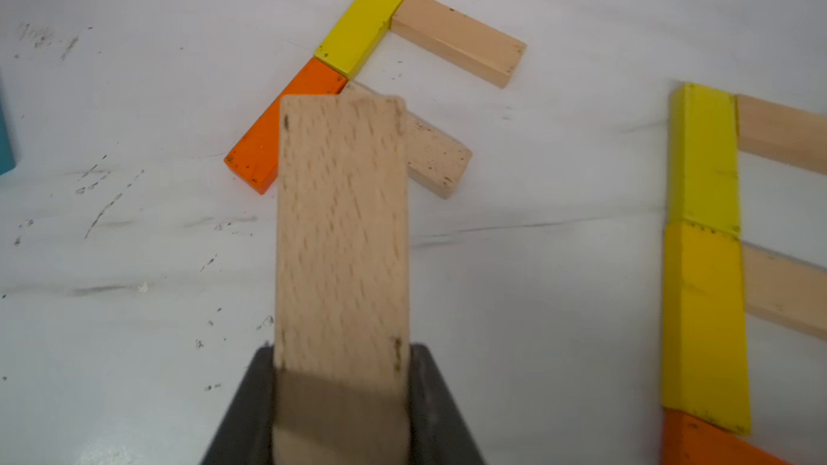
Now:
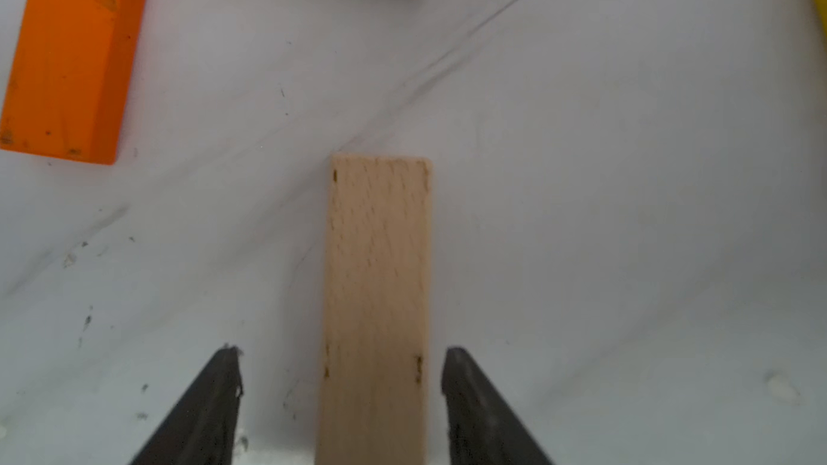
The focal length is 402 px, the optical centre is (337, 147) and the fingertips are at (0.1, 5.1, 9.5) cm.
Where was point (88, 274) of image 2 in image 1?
[223, 238]
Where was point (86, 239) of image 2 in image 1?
[231, 222]
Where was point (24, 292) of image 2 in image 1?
[192, 230]
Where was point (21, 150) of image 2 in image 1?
[232, 167]
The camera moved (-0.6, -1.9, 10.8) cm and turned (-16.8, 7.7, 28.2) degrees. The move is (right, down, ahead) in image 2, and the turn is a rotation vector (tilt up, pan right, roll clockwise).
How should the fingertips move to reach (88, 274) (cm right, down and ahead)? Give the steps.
In image 1: (223, 238)
Lens distortion: small
With the camera's turn undone = (223, 238) rotated by (16.8, -7.7, -28.2) degrees = (199, 180)
Parallax in x = 199 - 88 = 111 px
Pixels from centre = 199 - 337 = -138 px
Depth = (focal length * move right - pixels from centre * move ahead) / parallax = (402 * (-0.6) - (-138) * 10.8) / 111 = (-241.2 - (-1490.4)) / 111 = 1249.2 / 111 = 11.3 cm
Right of the camera ~ -7.0 cm
Down from the camera ~ 3.3 cm
Offset = (right, down, depth) - fingertips = (-7.0, 3.3, 11.3) - (0.1, 5.1, 9.5) = (-7.1, -1.8, 1.8) cm
Would the fingertips close on that exact spot? no
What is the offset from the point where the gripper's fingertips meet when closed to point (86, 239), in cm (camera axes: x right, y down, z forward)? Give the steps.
In image 1: (231, 222)
Lens distortion: small
With the camera's turn undone = (231, 222) rotated by (16.8, -7.7, -28.2) degrees = (198, 163)
Parallax in x = 198 - 86 = 112 px
Pixels from centre = 198 - 337 = -139 px
Depth = (focal length * move right - pixels from centre * move ahead) / parallax = (402 * (-0.6) - (-139) * 10.8) / 112 = (-241.2 - (-1501.2)) / 112 = 1260 / 112 = 11.2 cm
Right of the camera ~ -7.0 cm
Down from the camera ~ 2.4 cm
Offset = (right, down, depth) - fingertips = (-7.0, 2.4, 11.2) - (0.1, 5.1, 9.5) = (-7.1, -2.7, 1.7) cm
Would the fingertips close on that exact spot? no
